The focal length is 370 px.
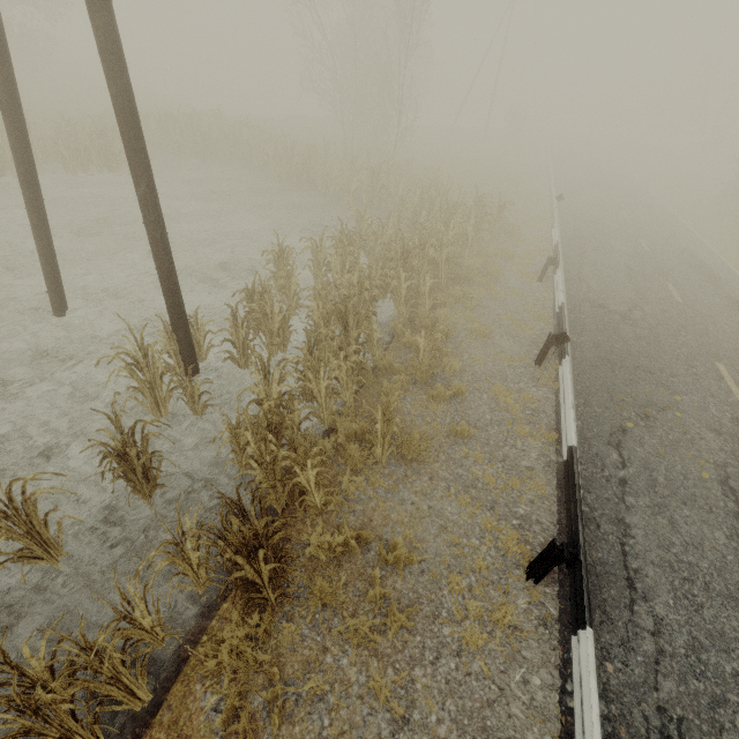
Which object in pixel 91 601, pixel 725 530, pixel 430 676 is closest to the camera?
pixel 430 676

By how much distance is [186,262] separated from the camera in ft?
35.8

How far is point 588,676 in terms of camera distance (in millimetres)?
3410

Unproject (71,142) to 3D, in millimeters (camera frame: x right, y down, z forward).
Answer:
(-11877, -9029, 14703)

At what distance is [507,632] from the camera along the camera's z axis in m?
4.34

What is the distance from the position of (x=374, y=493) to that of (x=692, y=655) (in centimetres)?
405

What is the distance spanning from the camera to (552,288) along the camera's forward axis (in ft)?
39.1

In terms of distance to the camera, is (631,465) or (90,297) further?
(90,297)

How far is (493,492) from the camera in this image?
579 centimetres

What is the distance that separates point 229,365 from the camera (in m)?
7.73

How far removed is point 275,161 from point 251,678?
776 inches

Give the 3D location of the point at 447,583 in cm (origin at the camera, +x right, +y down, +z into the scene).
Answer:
(98, 271, 467)

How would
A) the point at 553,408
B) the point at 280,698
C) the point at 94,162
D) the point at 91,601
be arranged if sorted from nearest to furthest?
1. the point at 280,698
2. the point at 91,601
3. the point at 553,408
4. the point at 94,162

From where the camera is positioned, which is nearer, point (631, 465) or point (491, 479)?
point (491, 479)

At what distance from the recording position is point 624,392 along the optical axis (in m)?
7.85

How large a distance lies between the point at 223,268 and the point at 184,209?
5110 millimetres

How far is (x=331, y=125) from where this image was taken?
3222 cm

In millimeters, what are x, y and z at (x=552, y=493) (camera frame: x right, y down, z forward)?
(2900, 1967, 5855)

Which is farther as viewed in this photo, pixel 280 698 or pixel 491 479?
pixel 491 479

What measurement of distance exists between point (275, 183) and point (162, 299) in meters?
11.4
